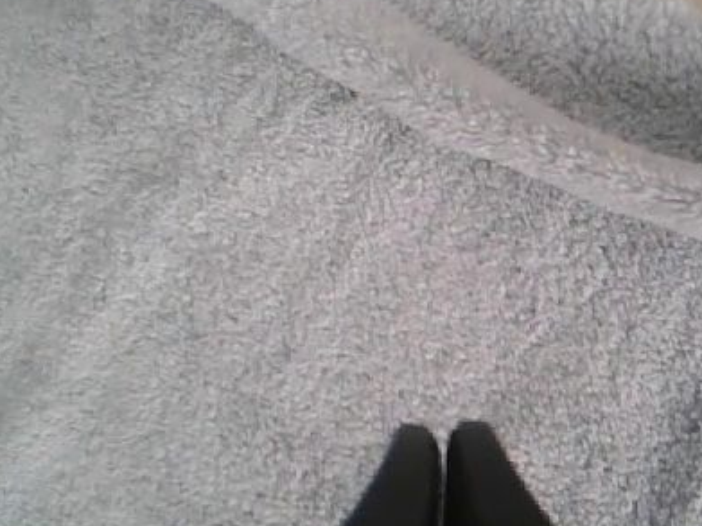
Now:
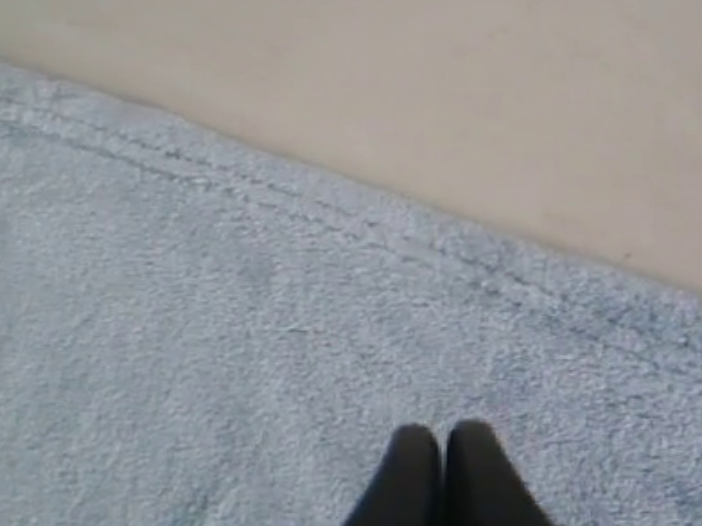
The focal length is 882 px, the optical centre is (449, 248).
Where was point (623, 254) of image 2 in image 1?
out of view
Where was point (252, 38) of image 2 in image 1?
out of view
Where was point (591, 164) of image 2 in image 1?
out of view
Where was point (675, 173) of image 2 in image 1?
out of view
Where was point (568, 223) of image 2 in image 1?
out of view
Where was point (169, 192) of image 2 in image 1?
out of view
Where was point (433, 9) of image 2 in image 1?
out of view
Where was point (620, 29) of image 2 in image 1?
out of view
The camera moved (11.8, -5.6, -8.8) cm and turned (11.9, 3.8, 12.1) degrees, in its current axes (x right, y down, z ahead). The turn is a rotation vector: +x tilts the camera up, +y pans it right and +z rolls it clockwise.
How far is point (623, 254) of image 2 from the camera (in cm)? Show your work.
Same point in image 1: out of view, so can't triangulate
Depth by eye ≈ 26.1 cm
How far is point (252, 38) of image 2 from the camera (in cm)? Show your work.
Same point in image 1: out of view, so can't triangulate
Depth by eye ≈ 31.4 cm
